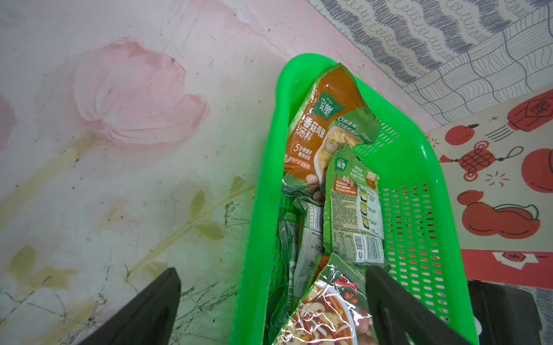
is the green perforated basket at (423, 253) left or right of the packet at (335, 121) in this picture?
Answer: Right
quick one: in the image, would the green perforated basket at (423, 253) go down or up to get to the packet at (335, 121)?
Answer: Up
Determine whether a 29 cm forward translation of the gripper moves the fingertips beyond the point level with the packet at (335, 121).
Answer: Yes
